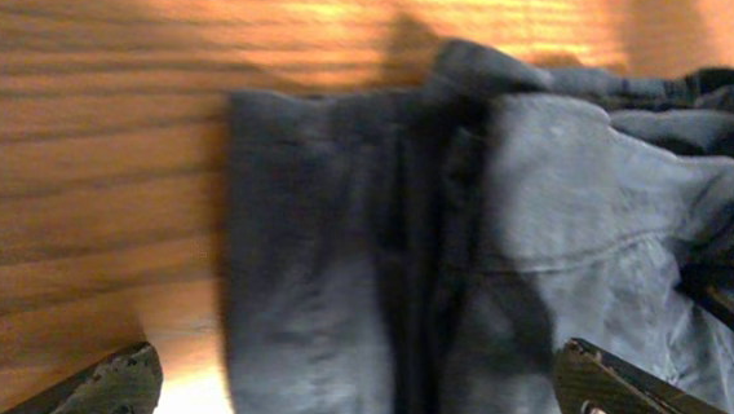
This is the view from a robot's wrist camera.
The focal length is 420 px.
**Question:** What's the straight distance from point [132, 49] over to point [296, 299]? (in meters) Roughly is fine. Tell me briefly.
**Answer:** I'd say 0.08 m.

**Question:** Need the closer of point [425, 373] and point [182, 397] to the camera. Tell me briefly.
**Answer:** point [182, 397]

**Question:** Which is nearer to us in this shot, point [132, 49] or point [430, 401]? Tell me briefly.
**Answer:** Point [132, 49].

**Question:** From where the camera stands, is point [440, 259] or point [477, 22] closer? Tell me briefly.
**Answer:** Point [440, 259] is in front.

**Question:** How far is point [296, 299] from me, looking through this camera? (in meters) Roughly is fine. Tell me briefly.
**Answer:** Point [296, 299] sits about 0.12 m away.

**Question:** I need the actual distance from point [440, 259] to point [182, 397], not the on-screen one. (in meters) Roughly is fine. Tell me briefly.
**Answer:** Around 0.08 m, point to point.

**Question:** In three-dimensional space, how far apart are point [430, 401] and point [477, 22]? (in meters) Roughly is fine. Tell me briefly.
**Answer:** Straight line: 0.14 m.

